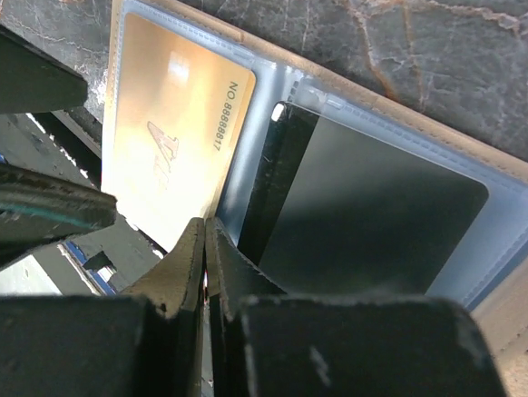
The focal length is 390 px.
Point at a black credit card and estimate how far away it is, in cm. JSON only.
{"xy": [362, 213], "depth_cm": 11.0}
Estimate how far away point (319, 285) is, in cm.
12.7
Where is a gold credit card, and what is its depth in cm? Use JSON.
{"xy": [183, 94], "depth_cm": 13.9}
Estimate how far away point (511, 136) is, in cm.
8.5
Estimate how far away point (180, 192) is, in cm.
15.7
